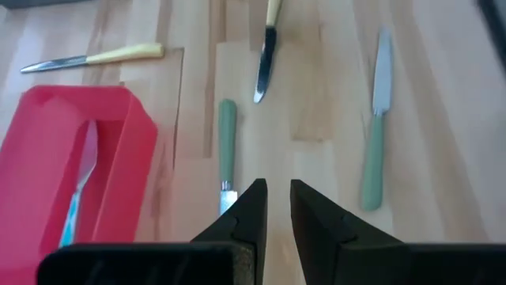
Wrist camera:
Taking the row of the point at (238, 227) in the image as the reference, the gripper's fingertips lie above it.
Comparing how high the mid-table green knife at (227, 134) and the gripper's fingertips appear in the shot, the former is higher.
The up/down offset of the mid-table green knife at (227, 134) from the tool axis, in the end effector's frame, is 3 centimetres down.
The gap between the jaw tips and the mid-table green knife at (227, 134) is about 18 centimetres.
